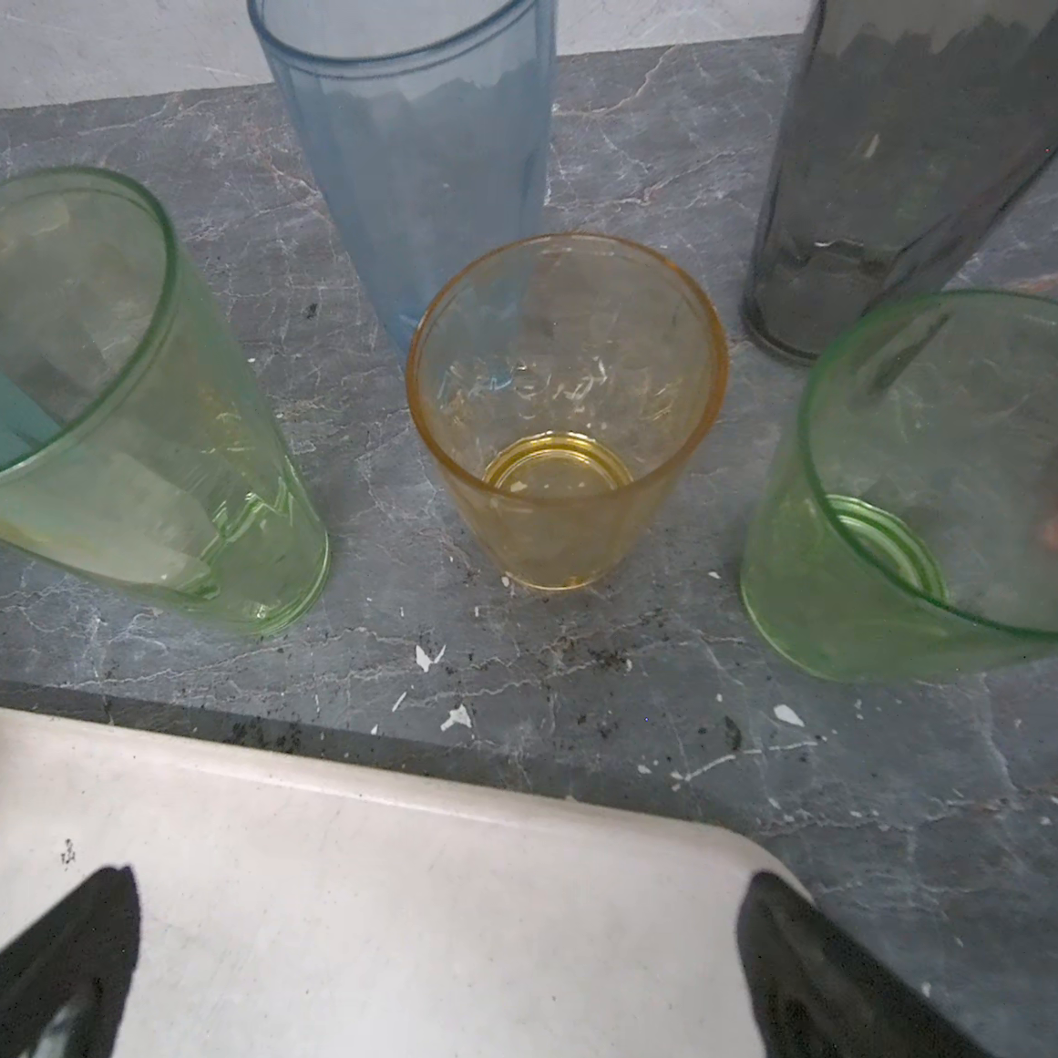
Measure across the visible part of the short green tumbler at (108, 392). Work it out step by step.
Real size ~ 7.2 cm
Endpoints: (38, 556), (175, 239)
Size in pixels = sqrt((175 - 38)**2 + (556 - 239)**2) = 345 px
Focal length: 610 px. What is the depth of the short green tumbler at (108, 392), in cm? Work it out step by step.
Distance = focal length * real size / size in pixels = 610 * 7.2 / 345 = 12.7 cm
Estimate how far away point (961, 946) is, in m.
0.174
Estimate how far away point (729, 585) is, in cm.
22.3
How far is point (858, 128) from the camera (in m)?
0.168
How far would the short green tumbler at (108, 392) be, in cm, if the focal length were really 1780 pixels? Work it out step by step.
Distance = focal length * real size / size in pixels = 1780 * 7.2 / 345 = 37.1 cm
